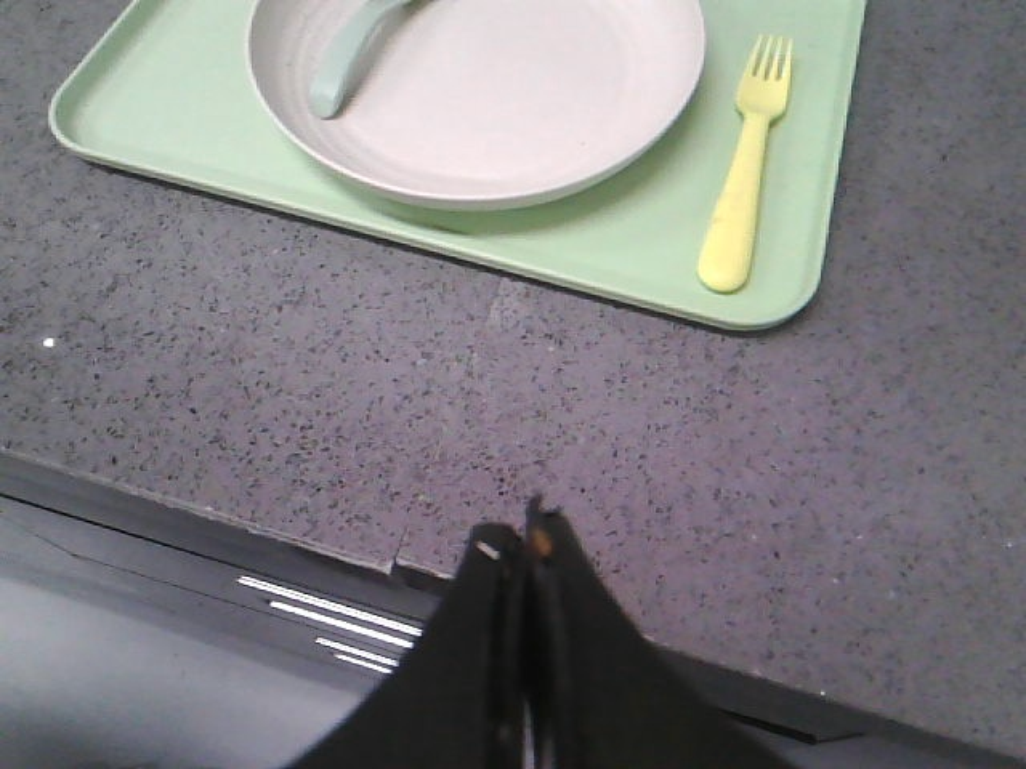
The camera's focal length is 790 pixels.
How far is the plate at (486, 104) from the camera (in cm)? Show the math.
Physical size ≈ 19.4 cm
Opposite edges: (265, 104), (685, 104)
Apparent size = 685 - 265 = 420 px
Depth = focal length * physical size / apparent size = 790 * 19.4 / 420 = 36.5 cm
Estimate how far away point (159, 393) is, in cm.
32.7
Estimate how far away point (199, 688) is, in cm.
105.2
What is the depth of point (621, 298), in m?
0.34
